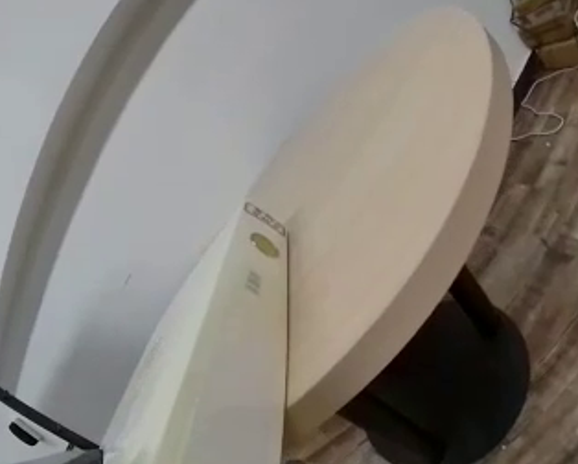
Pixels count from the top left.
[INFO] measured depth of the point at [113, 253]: 994 millimeters
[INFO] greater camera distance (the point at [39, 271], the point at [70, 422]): the point at [70, 422]
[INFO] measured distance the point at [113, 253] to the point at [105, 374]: 685 millimeters
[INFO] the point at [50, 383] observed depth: 1003 millimeters
